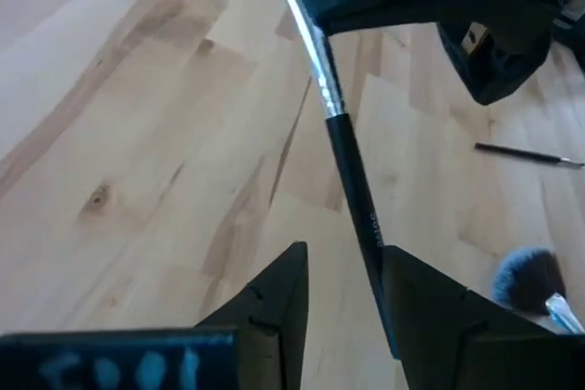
Going by the hand-eye camera, the hand must shift toward the silver ferrule at [561, 314] down.
Relative to the gripper, the silver ferrule at [561, 314] is on the right.
Looking down the gripper's axis, the fingertips are behind the silver ferrule at [561, 314] by 9.0 cm.
